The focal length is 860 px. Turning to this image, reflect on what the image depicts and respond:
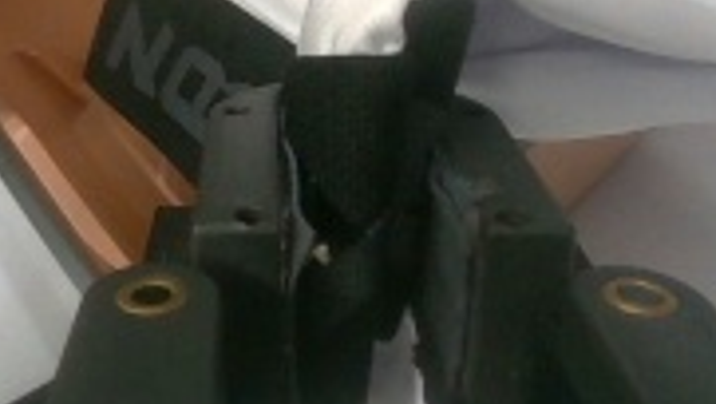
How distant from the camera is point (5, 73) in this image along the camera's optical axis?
0.904ft

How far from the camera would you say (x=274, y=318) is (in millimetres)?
80

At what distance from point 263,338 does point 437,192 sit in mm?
23

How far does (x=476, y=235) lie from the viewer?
78 millimetres

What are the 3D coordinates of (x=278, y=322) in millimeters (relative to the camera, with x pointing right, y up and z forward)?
(-7, -11, 80)

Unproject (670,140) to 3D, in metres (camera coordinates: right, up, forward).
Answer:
(0.089, 0.018, 0.259)

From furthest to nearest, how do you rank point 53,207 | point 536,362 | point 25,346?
point 25,346, point 53,207, point 536,362

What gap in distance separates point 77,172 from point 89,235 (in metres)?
0.058

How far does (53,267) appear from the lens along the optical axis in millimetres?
299

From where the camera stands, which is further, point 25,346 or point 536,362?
point 25,346

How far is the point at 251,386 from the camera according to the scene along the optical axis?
0.262ft

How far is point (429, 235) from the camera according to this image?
9.0cm

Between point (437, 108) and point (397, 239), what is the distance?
16mm

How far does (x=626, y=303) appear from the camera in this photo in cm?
7.5

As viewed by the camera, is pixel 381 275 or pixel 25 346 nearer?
pixel 381 275

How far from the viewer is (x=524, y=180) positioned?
86mm
